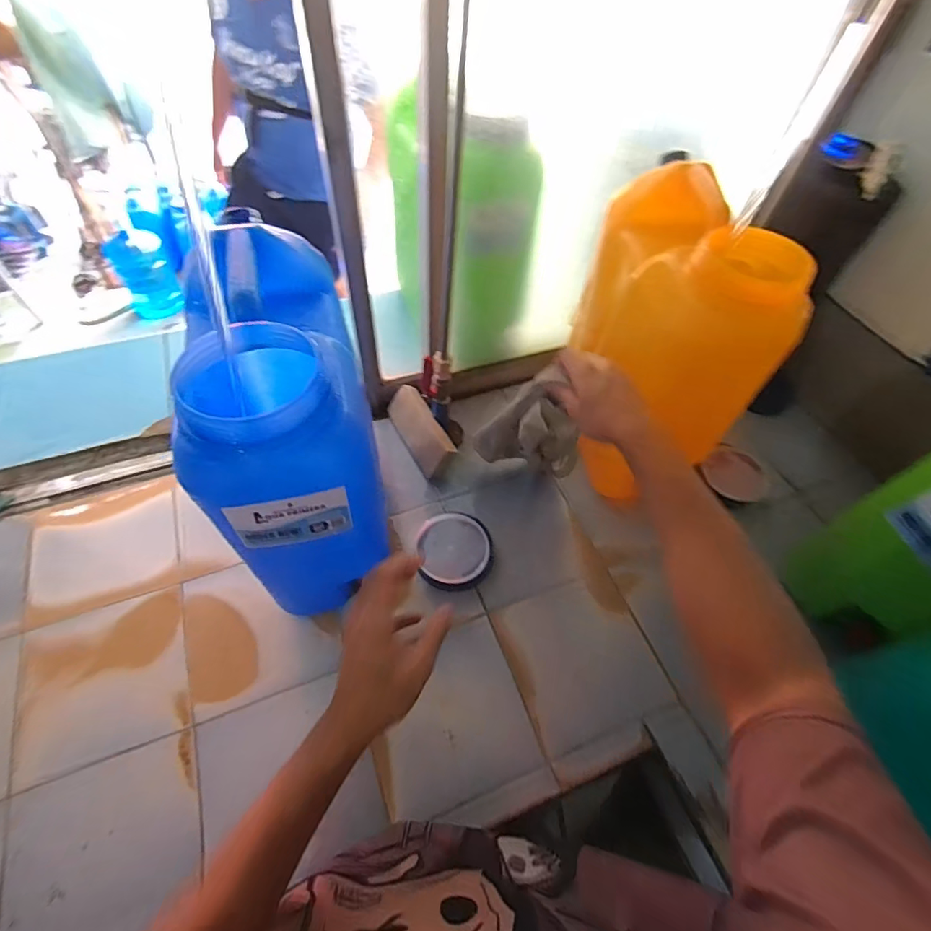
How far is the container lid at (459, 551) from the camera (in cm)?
74.8
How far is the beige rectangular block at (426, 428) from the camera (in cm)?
85.1
